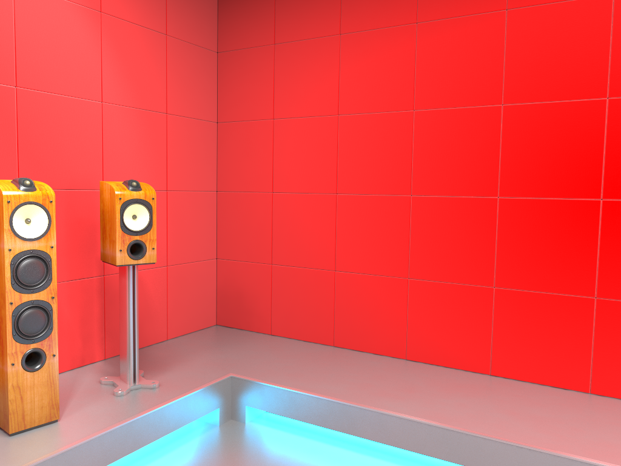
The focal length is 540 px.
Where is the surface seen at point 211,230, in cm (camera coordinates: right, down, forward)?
(-72, -2, 394)

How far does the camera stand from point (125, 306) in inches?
106

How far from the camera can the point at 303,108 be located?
3547mm

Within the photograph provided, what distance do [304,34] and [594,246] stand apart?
215 cm

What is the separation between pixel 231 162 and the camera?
388cm

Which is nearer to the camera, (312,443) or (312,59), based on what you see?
(312,443)

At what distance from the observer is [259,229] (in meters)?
3.79

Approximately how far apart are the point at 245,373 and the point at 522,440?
4.77 feet

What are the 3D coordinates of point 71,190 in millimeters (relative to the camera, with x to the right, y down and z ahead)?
(-1303, -230, 2930)

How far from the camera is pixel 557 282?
282 centimetres

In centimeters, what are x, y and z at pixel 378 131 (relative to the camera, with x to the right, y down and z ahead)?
(42, -62, 328)

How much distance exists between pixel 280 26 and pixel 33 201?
2102mm

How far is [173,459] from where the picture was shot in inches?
99.6

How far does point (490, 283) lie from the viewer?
9.83ft

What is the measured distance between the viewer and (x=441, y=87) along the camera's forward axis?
10.1 ft

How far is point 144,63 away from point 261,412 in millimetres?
2211

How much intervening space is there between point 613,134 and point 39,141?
2.89 meters

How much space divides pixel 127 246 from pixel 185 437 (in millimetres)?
1019

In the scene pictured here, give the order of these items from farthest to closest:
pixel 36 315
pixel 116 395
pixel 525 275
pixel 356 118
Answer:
1. pixel 356 118
2. pixel 525 275
3. pixel 116 395
4. pixel 36 315

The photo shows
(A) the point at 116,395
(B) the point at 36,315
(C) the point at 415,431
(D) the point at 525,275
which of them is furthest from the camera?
(D) the point at 525,275

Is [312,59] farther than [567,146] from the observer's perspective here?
Yes

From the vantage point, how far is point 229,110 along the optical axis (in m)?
3.86

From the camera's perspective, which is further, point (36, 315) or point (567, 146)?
point (567, 146)
